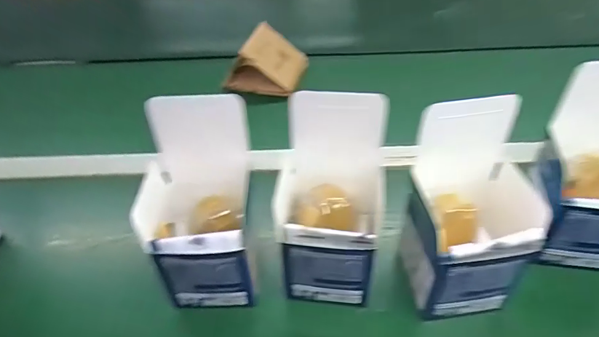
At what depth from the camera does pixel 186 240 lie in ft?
1.14

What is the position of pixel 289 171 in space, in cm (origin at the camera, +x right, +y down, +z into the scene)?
(-0.9, 0.3, 39.6)

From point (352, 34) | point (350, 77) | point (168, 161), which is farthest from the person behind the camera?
point (352, 34)

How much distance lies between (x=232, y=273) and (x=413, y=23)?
2.553ft

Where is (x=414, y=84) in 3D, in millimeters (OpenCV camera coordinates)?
(188, -138, 681)

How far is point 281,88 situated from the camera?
643 millimetres

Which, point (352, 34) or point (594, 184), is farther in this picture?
point (352, 34)

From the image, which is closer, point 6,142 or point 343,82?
point 343,82

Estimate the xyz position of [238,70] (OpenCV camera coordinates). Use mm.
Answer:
(-98, -157, 664)

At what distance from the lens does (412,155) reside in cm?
35.2

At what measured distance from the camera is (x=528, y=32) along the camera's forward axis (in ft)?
2.81

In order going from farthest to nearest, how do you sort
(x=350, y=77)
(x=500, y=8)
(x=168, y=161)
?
(x=500, y=8)
(x=350, y=77)
(x=168, y=161)

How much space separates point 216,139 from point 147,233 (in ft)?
0.32

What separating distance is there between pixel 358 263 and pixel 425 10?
2.412 feet

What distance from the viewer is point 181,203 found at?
40.7 cm

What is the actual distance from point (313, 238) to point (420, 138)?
0.12 meters

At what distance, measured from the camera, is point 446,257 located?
316 mm

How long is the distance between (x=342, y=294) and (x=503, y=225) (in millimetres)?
166

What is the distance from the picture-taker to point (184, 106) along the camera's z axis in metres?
0.34

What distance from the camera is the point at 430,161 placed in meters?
0.35

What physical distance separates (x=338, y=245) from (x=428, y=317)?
119 mm

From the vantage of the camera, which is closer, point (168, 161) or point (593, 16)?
point (168, 161)

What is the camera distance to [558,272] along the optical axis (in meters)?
0.42
